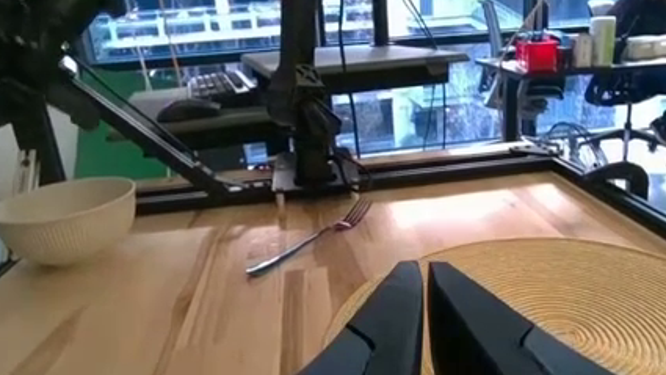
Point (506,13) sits 3.33 m from the camera.
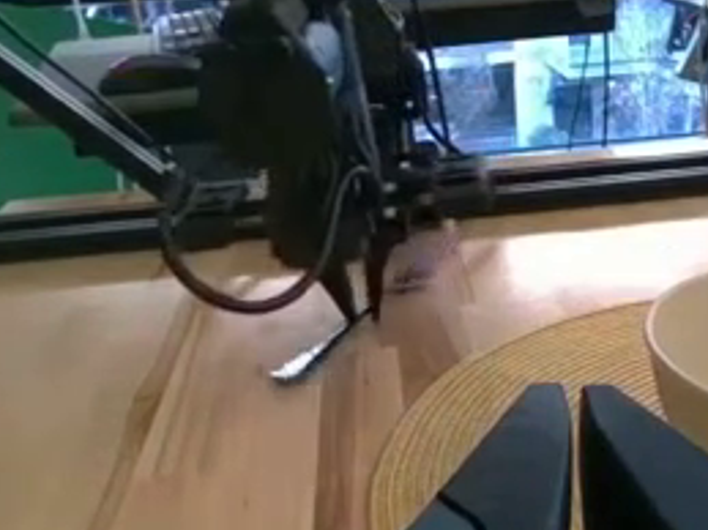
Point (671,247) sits 0.63 m from the camera.
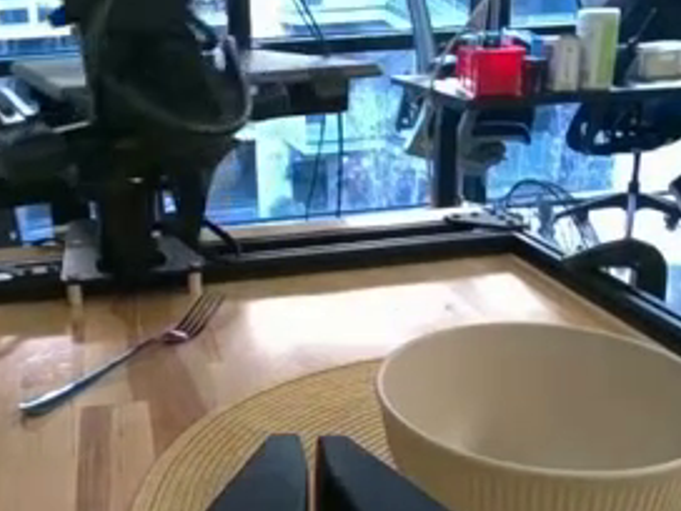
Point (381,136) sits 3.19 m from the camera.
